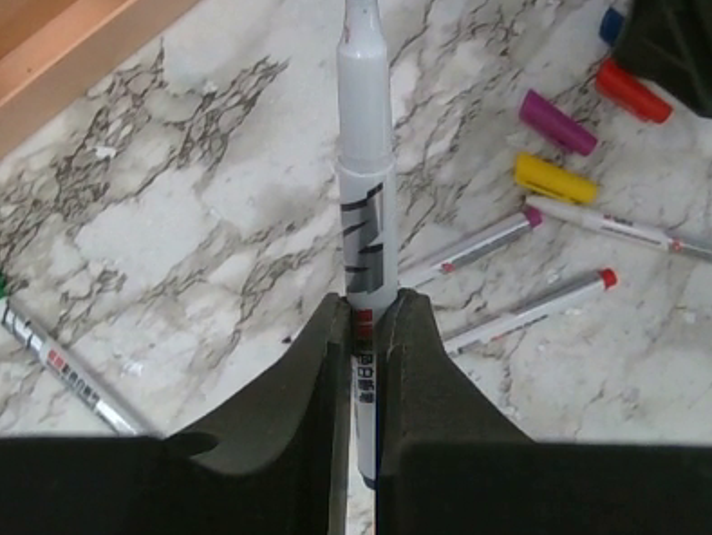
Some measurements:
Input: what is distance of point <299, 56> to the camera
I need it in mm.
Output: about 331 millimeters
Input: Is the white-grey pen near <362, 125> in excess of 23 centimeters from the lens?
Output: no
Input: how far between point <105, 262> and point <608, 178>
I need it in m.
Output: about 0.240 meters
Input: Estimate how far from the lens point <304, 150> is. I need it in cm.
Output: about 33.1 centimeters
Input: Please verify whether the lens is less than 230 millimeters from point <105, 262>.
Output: no
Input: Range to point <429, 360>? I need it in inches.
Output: about 4.1 inches
